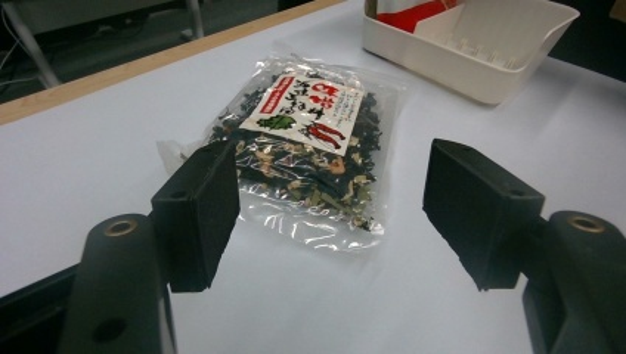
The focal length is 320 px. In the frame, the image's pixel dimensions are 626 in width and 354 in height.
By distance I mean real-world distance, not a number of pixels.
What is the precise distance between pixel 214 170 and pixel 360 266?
17.6cm

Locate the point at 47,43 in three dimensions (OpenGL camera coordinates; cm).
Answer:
(-139.1, 70.4, -167.0)

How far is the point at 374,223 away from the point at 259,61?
0.871ft

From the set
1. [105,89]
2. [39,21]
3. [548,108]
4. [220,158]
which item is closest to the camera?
[220,158]

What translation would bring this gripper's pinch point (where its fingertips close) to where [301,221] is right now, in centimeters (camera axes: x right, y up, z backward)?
(-1.3, -3.9, -14.1)

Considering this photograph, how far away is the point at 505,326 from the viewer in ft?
0.701

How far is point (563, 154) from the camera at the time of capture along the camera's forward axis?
34.4cm

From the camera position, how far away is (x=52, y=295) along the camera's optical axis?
6.4 centimetres

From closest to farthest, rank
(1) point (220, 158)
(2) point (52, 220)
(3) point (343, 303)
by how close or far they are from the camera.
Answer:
(1) point (220, 158)
(3) point (343, 303)
(2) point (52, 220)

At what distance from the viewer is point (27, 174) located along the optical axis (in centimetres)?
27.3

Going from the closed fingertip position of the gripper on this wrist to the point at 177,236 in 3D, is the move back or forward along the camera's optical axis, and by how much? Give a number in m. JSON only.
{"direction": "back", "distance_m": 0.034}

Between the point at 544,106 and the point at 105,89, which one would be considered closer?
the point at 105,89

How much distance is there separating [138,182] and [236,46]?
0.884 ft

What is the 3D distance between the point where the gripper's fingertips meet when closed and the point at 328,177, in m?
0.160

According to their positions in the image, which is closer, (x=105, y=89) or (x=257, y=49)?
(x=105, y=89)

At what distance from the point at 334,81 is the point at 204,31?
1.908 m

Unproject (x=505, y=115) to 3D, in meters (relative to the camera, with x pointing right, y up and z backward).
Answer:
(0.234, 0.075, -0.387)

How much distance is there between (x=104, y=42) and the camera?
1.783m

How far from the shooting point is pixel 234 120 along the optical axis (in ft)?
1.012

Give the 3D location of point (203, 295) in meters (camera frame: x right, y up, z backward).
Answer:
(-0.073, -0.079, -0.213)

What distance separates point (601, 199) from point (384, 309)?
251mm

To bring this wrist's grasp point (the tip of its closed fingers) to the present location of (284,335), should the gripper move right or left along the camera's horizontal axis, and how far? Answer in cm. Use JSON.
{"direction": "left", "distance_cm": 2.3}

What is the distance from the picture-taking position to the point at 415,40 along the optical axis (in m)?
0.403

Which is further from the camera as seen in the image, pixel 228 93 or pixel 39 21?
pixel 39 21

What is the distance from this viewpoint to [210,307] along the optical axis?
0.208 metres

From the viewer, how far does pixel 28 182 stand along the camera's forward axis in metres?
0.267

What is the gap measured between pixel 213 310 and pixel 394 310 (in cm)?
12.0
